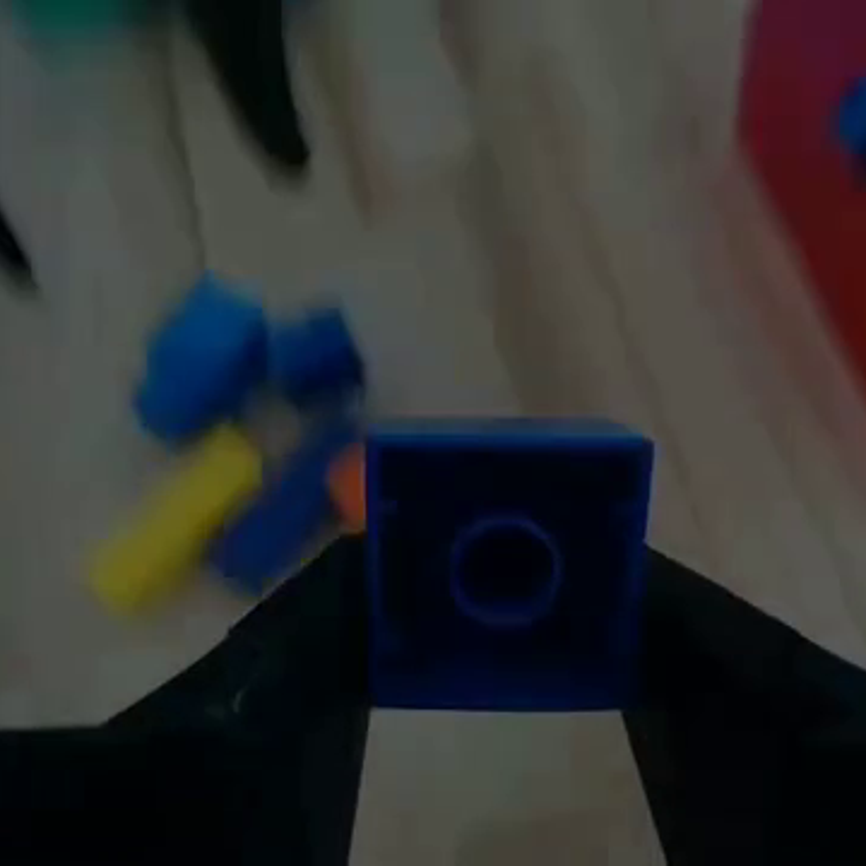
End to end, the small blue square block located at x=205, y=371 spans about 2.5 inches.
A gripper closing on the small blue square block located at x=205, y=371 needs an opening of about 1.7 inches.
The range from the camera to the small blue square block located at x=205, y=371 is 11.5 inches.
